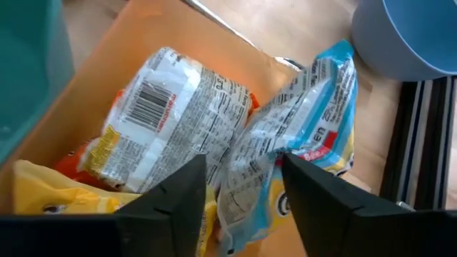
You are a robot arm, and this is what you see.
Q1. If the end effector travels 0.1m straight along where it's pointed, does it stop short of the barcode at (148, 108)?
(A) Yes (B) No
A1. (B)

Q2. Is the barcode at (148, 108) within 0.038m of the gripper's line of approach?
(A) Yes (B) No
A2. (B)

